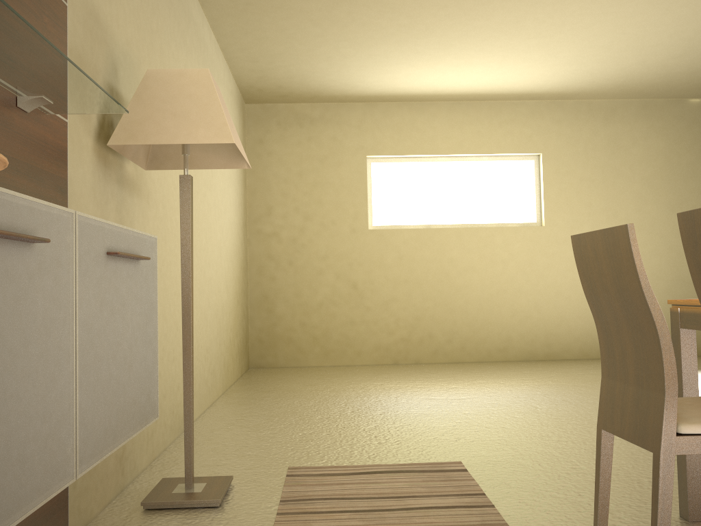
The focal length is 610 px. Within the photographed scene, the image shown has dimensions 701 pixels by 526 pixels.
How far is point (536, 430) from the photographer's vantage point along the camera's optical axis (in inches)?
141

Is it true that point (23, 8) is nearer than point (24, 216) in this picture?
No

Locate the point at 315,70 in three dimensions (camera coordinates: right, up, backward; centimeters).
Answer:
(-34, 188, -591)

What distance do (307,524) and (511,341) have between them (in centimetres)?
508

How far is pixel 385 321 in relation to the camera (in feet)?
22.5

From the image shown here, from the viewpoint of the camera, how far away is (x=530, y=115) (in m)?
7.02

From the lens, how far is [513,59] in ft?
18.8

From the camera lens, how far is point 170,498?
8.00 ft

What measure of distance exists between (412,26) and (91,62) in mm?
3206

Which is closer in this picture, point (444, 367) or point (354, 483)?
point (354, 483)

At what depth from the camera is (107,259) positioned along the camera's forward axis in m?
1.47

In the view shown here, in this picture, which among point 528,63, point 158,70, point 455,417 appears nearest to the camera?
point 158,70

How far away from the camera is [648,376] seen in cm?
172

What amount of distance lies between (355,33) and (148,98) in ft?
9.95

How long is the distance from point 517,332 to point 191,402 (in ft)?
16.5

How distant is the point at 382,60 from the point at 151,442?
406 cm

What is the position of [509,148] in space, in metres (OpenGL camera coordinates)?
(1.83, 1.31, -6.99)

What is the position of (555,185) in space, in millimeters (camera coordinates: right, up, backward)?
(2360, 887, -6989)

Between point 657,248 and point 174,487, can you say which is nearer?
point 174,487

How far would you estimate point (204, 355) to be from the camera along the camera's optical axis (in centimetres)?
439

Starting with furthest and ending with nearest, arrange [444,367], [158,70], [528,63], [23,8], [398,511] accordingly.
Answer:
[444,367]
[528,63]
[158,70]
[398,511]
[23,8]

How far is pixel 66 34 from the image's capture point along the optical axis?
2069 millimetres

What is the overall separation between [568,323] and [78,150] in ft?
19.5
